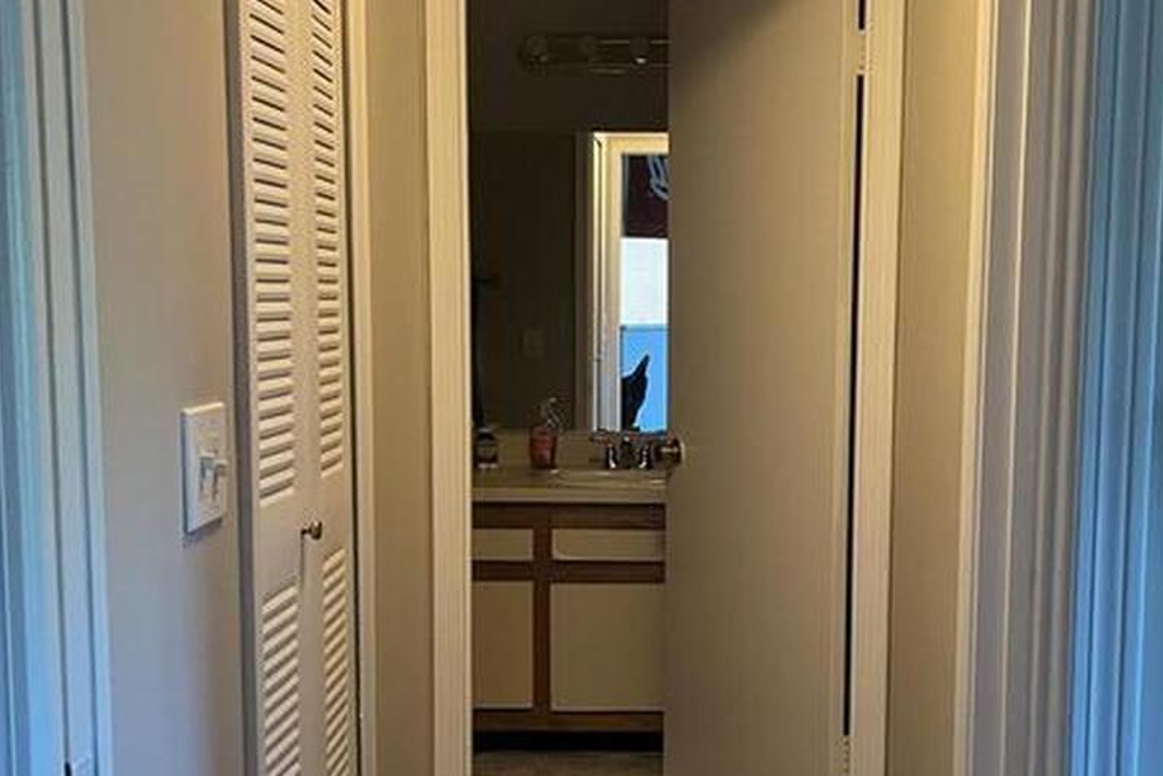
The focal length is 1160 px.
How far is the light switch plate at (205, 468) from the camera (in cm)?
119.6
